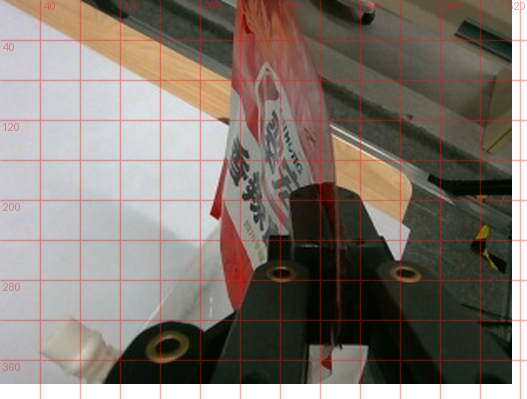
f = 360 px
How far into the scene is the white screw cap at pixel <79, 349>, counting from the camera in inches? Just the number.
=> 6.1
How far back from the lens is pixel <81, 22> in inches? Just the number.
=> 21.1
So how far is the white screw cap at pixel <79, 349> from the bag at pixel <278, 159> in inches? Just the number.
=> 4.5
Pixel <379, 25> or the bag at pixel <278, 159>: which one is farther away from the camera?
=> pixel <379, 25>
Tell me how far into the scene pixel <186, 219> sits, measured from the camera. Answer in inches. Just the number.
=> 14.7
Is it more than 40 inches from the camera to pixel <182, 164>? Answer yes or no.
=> No.
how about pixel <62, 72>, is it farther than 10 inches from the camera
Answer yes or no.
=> Yes.
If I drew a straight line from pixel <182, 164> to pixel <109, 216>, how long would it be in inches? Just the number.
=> 3.6
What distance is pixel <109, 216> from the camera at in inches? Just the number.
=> 14.3
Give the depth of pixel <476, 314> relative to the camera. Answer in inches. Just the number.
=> 40.8
